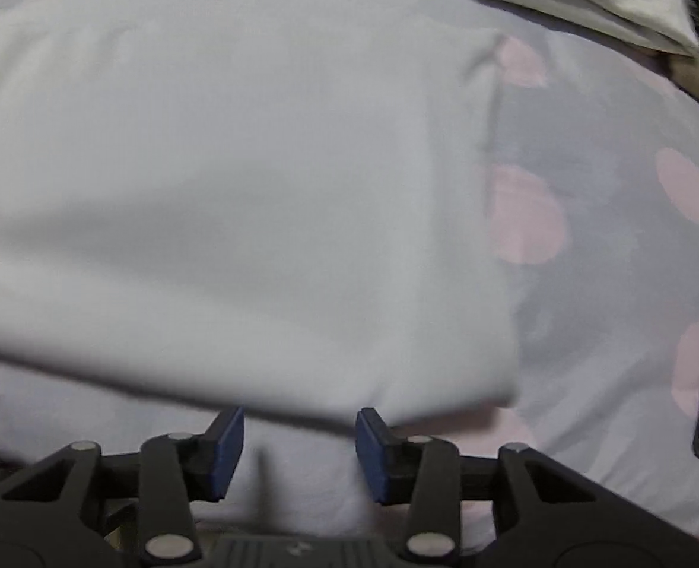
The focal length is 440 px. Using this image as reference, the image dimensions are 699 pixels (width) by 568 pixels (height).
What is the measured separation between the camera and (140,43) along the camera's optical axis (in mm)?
294

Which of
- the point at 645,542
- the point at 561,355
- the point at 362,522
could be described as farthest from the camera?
the point at 561,355

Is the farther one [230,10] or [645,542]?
[230,10]

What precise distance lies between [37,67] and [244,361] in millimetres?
317

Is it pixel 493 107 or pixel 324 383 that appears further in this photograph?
pixel 493 107

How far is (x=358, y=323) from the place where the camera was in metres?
0.220

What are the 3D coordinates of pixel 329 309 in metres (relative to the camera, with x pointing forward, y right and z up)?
(0.222, -0.010, -0.013)

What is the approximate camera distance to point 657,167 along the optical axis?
29.5 cm

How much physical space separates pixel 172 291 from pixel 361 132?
0.496ft

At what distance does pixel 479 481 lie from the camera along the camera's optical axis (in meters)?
0.087

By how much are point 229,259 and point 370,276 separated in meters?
0.075

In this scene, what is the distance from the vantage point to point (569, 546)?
52 millimetres

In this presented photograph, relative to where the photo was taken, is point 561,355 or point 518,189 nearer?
point 561,355

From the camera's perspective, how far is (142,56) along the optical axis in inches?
11.35

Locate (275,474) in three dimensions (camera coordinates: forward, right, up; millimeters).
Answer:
(191, -34, -88)

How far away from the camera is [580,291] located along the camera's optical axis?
0.246 metres

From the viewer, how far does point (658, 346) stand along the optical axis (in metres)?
0.234

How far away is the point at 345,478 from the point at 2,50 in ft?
1.505

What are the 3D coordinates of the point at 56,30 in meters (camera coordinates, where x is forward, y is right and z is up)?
(0.298, -0.265, 0.247)

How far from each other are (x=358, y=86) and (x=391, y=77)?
0.028 m

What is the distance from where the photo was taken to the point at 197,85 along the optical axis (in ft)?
0.907

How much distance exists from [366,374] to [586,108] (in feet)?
0.934

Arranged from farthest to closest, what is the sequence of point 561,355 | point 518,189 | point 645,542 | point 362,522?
point 518,189 → point 561,355 → point 362,522 → point 645,542
